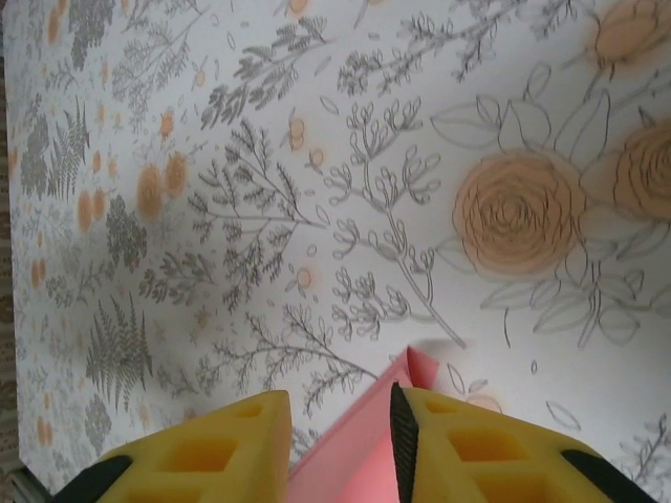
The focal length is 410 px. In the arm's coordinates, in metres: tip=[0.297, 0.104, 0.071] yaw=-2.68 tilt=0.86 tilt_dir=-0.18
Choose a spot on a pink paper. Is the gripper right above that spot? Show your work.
Pink paper: at (354, 445)
Going straight down, the gripper lands at: (464, 358)
Error right in the picture ≈ -0.050 m
Error up in the picture ≈ -0.043 m
Picture right, in the arm's axes = (cos(yaw), sin(yaw)) = (cos(-2.68), sin(-2.68)) = (-0.895, -0.445)
Picture up, in the arm's axes = (-sin(yaw), cos(yaw)) = (0.445, -0.895)
Move = error right × picture right + error up × picture up = -0.050 × (-0.895, -0.445) + (-0.043) × (0.445, -0.895) = (0.026, 0.061) m
New position = tip + move = (0.297, 0.104) + (0.026, 0.061) = (0.323, 0.165) m
Distance to move = √(0.026² + 0.061²) = 0.066 m
Lined up (within 0.02 m)? 0.066 ≥ 0.02, so no
